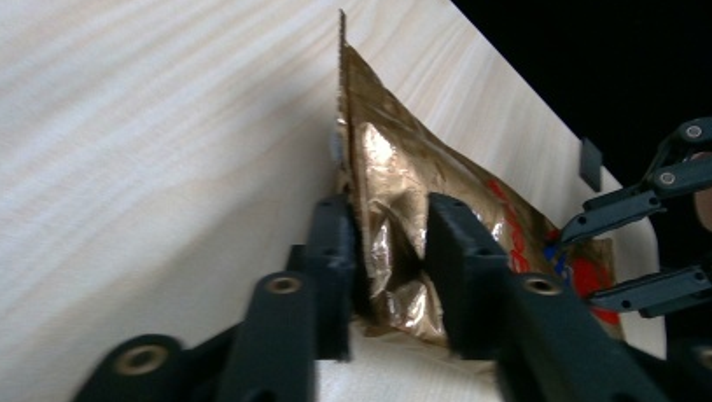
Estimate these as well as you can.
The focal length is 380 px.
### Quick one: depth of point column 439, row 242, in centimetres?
8.7

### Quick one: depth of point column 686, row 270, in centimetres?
15.3

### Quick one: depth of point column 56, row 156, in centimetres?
10.1

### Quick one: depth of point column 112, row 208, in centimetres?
10.3

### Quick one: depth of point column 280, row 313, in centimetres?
6.1

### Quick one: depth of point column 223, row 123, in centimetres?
13.2

